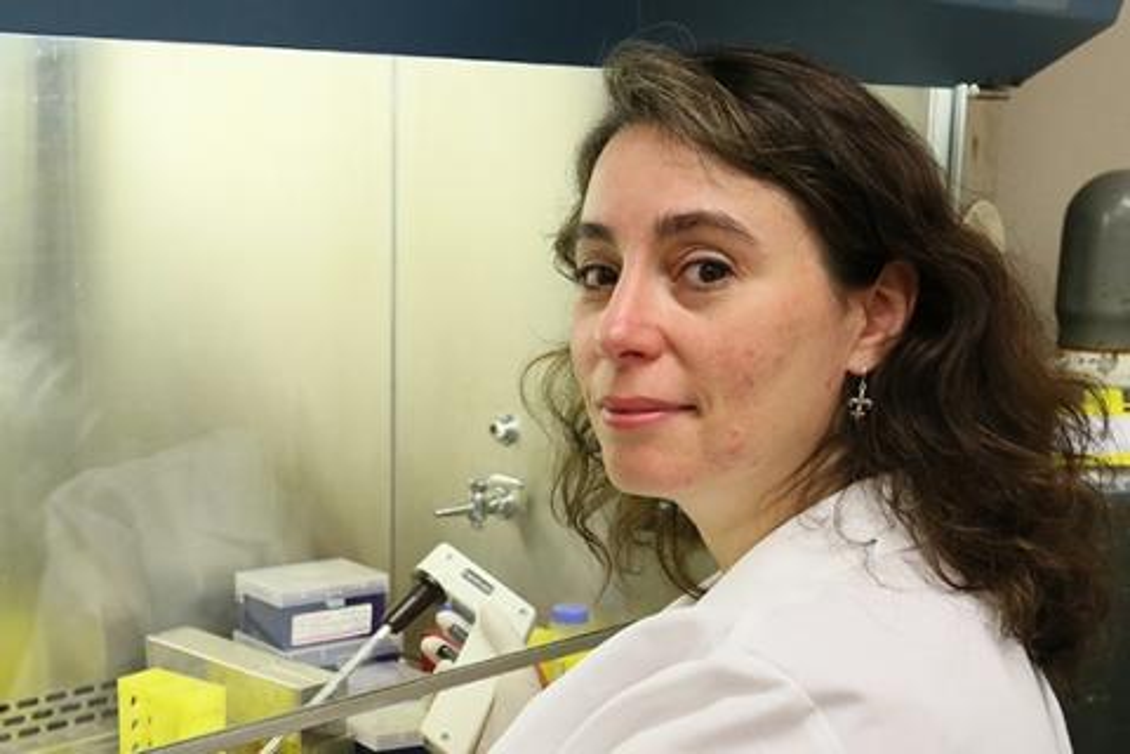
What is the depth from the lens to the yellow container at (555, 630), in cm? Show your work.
Opposite edges: (554, 605), (554, 680)
True span across the line of sight: about 9.3 cm
Apparent span = 680 - 605 = 75 px
Focal length: about 1310 px
Depth = focal length * true span / apparent span = 1310 * 9.3 / 75 = 162.4 cm
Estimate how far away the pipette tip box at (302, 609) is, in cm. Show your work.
Opposite edges: (236, 611), (389, 592)
True span across the line of sight: about 17.2 cm
Apparent span = sqrt((389 - 236)^2 + (611 - 592)^2) = 154 px
Depth = focal length * true span / apparent span = 1310 * 17.2 / 154 = 146.3 cm
